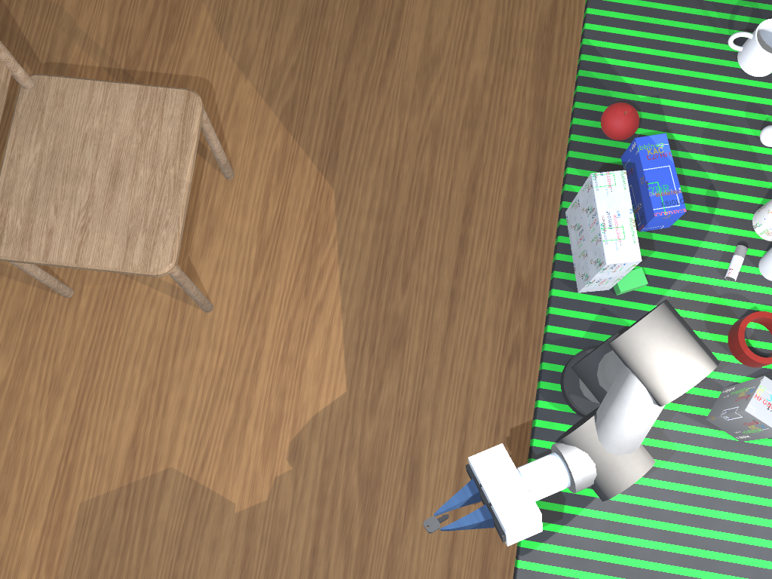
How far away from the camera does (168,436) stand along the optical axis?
2.181m

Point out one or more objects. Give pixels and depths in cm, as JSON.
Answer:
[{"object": "box", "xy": [745, 410], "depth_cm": 140.2}]

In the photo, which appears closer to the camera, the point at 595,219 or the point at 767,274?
the point at 595,219

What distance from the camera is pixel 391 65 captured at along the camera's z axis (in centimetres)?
243.2

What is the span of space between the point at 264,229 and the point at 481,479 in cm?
123.9

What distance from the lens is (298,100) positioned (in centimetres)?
240.4

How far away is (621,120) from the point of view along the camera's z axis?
1640 millimetres

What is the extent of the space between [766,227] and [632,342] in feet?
2.098

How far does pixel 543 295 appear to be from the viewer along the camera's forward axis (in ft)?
7.463

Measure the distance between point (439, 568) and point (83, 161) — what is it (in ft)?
4.230

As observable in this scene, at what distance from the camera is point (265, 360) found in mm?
2229

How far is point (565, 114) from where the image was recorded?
7.871ft

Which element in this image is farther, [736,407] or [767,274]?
[767,274]

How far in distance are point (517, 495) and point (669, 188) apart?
68.6cm

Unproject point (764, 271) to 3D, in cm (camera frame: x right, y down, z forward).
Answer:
(72.6, -3.5, 162.1)

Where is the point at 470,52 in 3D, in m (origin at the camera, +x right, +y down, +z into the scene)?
(0.246, -0.687, 2.443)

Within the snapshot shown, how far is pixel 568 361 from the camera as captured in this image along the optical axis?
1578 millimetres

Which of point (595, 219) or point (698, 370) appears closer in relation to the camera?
point (698, 370)
